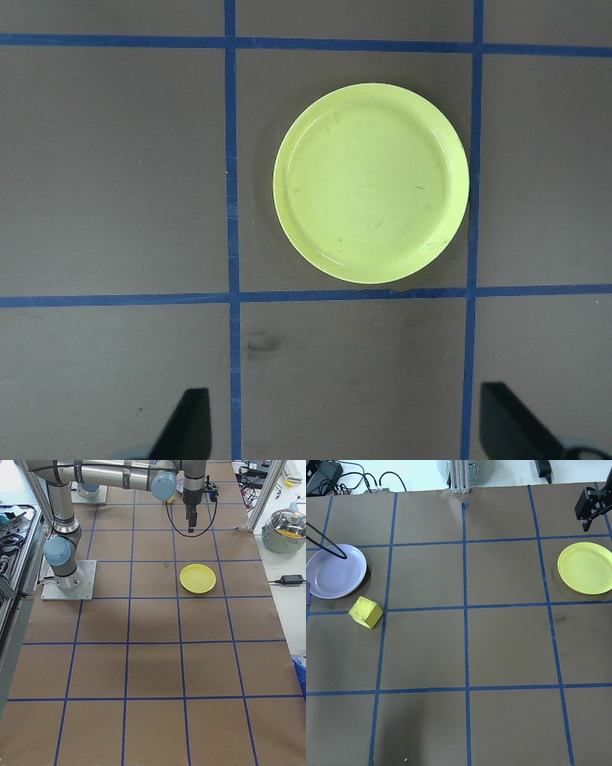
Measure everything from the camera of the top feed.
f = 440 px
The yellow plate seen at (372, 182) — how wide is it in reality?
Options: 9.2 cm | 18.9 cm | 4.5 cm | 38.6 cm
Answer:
18.9 cm
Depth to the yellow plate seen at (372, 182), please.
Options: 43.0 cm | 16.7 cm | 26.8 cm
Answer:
43.0 cm
